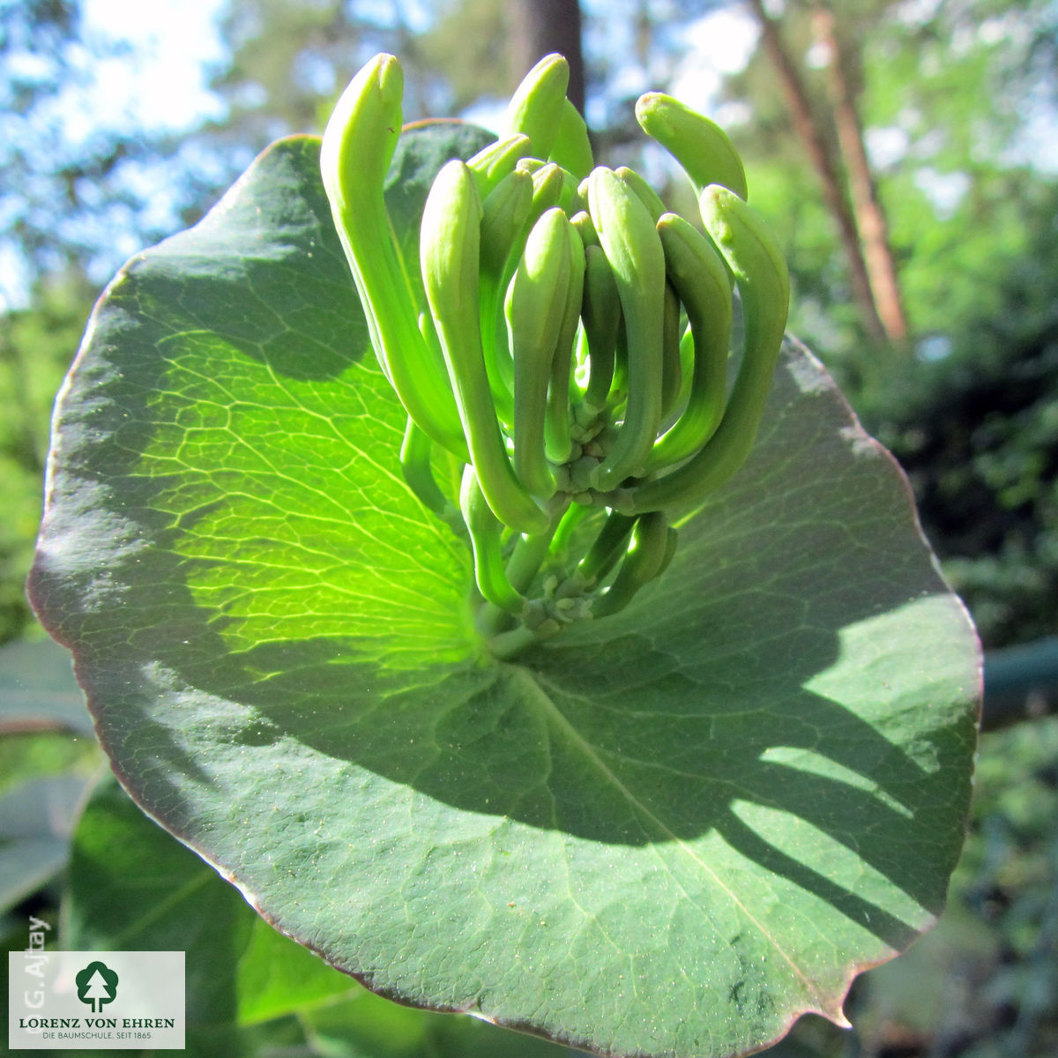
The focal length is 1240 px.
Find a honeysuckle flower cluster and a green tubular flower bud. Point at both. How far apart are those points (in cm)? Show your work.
Honeysuckle flower cluster: at (562, 339), depth ~ 8.7 cm
Green tubular flower bud: at (376, 242), depth ~ 9.1 cm
Difference across the image ~ 1.6 cm
Depth difference = 9.1 - 8.7 = 0.4 cm
Straight-line distance = sqrt(difference across the image**2 + depth difference**2) = sqrt(1.6**2 + 0.4**2) = 1.6 cm
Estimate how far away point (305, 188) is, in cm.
11.2
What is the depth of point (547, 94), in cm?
9.5
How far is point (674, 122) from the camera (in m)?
0.092
